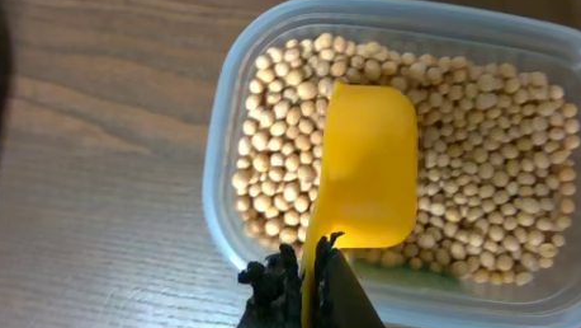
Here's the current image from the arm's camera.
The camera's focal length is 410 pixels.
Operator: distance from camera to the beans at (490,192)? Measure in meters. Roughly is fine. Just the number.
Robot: 0.18
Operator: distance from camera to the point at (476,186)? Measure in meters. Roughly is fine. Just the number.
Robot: 0.18
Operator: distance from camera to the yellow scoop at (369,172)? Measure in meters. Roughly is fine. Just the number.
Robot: 0.15
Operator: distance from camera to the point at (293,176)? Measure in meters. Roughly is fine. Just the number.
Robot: 0.17
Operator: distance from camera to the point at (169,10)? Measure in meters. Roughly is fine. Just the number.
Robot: 0.23
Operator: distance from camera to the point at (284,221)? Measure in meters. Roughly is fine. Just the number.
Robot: 0.17
